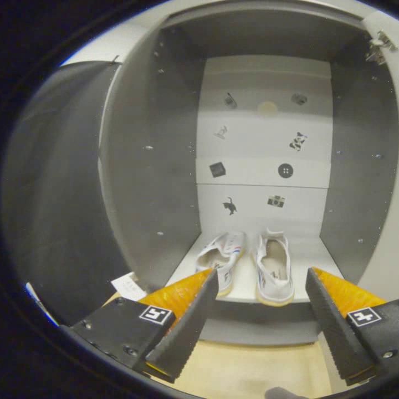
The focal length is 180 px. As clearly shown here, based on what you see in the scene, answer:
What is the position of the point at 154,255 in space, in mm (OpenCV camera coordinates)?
(-89, 109, 299)

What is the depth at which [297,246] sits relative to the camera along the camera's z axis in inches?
15.20

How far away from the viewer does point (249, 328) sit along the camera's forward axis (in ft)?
1.068

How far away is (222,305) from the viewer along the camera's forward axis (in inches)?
16.89

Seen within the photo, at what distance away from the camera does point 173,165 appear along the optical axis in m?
0.359

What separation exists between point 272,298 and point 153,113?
404mm

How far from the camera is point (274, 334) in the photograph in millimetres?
287

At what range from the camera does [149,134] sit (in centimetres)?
27.1

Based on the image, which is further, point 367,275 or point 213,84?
point 213,84

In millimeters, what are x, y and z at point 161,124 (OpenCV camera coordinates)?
(-81, -151, 294)

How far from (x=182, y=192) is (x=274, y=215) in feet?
0.805

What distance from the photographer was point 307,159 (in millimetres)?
370

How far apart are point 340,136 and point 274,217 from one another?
294mm

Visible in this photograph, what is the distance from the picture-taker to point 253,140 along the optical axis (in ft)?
1.340

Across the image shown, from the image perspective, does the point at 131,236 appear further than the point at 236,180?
No

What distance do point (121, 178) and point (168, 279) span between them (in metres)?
0.240

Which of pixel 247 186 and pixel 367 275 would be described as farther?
pixel 247 186
